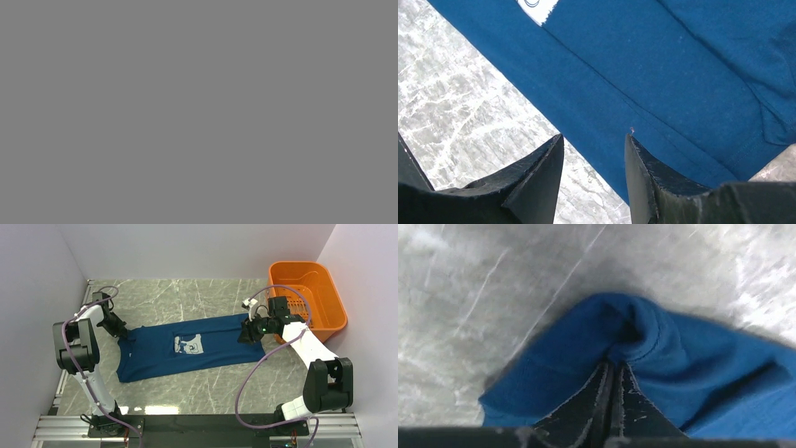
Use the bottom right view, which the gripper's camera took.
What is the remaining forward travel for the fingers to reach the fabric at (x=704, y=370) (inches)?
0.4 inches
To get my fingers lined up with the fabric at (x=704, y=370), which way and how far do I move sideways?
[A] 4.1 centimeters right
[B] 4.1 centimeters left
[A]
